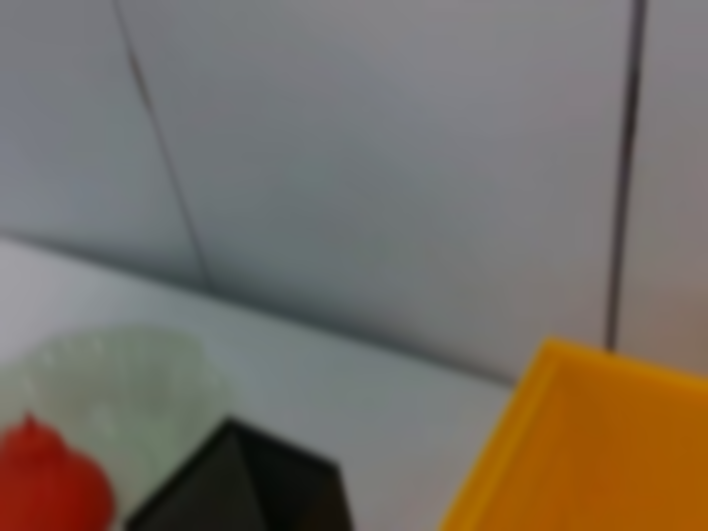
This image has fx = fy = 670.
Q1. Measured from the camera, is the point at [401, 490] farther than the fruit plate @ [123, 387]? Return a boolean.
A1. false

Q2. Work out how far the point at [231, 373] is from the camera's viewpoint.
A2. about 0.53 meters

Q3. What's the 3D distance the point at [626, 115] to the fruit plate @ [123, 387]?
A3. about 0.40 meters

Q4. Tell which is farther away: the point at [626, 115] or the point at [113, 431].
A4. the point at [113, 431]

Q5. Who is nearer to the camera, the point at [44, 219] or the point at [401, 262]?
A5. the point at [401, 262]

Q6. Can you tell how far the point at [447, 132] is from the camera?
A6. about 0.44 meters

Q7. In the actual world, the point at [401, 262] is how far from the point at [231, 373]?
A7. about 0.16 meters

